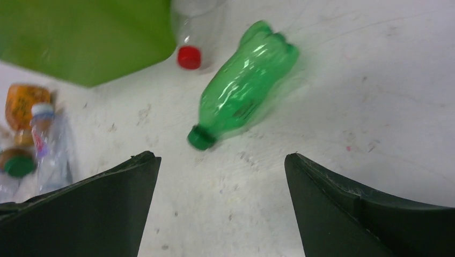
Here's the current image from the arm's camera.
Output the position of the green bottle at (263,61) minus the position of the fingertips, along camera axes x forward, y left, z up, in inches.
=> (3.2, -1.6, 3.3)
